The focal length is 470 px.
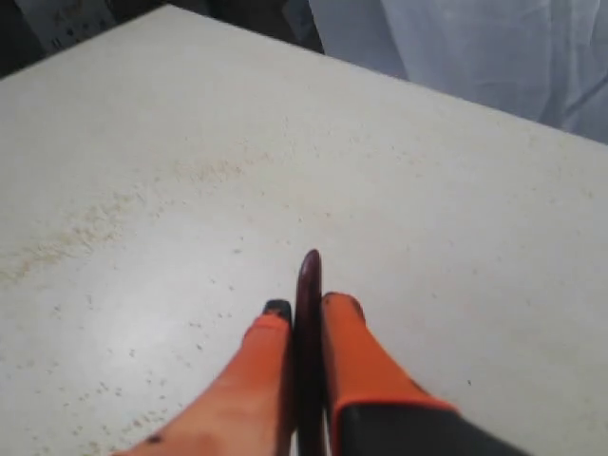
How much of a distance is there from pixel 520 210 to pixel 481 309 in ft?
0.265

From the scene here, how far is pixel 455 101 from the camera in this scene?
0.397 m

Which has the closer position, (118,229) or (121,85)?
(118,229)

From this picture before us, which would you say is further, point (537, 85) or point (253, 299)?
point (537, 85)

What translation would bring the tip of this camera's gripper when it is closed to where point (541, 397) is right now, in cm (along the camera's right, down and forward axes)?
(10.7, 5.2, 9.4)

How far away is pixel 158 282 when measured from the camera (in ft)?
1.011

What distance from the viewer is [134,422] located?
0.792 feet

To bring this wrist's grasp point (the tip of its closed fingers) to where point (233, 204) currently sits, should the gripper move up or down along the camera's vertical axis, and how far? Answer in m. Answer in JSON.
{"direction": "up", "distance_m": 0.037}

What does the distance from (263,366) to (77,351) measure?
0.787ft

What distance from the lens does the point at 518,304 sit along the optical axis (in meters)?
0.250

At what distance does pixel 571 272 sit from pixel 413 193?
0.107 metres

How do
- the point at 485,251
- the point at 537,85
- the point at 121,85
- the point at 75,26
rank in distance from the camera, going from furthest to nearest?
the point at 75,26 > the point at 121,85 > the point at 537,85 > the point at 485,251

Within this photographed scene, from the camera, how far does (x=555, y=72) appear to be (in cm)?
45.9

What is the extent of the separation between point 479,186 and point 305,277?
0.780 feet

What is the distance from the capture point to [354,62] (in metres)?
0.659

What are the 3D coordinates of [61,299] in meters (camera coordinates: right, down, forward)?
(-0.160, 0.061, 0.314)

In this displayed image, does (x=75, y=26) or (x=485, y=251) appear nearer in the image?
(x=485, y=251)

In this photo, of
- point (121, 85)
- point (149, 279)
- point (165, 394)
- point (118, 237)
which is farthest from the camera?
point (121, 85)

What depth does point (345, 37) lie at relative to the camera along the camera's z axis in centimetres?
64.0

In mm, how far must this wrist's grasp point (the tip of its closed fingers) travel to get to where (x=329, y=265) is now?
173

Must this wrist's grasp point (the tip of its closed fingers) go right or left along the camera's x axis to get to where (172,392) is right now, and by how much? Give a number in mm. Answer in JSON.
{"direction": "left", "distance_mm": 70}

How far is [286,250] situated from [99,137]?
0.259 metres

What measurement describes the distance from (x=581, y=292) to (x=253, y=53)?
410 mm

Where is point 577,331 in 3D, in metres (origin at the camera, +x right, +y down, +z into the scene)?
(0.136, 0.061, 0.234)

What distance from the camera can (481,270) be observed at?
10.62 inches

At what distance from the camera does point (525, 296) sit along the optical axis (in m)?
0.253

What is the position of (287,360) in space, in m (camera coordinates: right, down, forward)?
(-0.003, 0.032, 0.099)
